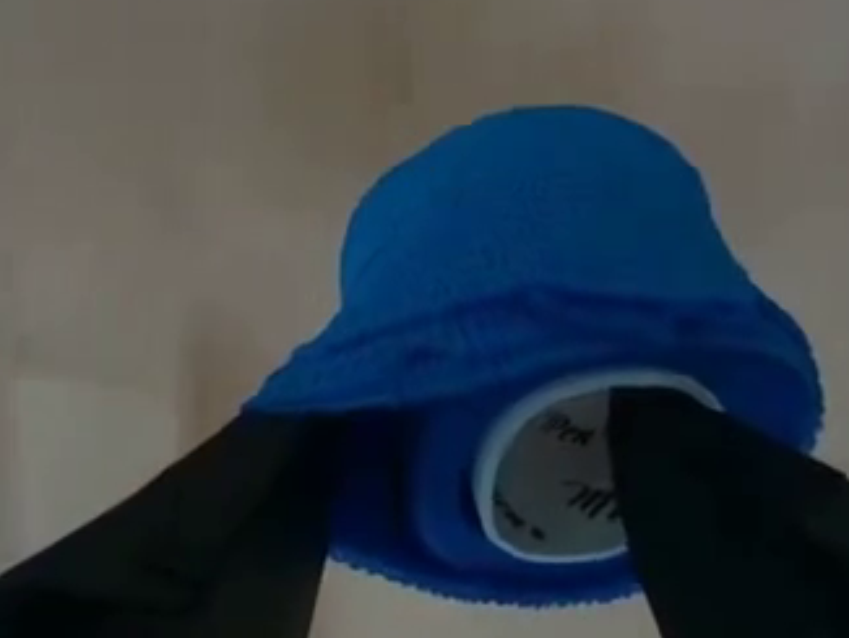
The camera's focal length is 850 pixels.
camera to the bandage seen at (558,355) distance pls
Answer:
9.1 cm
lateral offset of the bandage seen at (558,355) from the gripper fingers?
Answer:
0.8 cm to the right
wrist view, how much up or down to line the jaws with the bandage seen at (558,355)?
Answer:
1.5 cm up
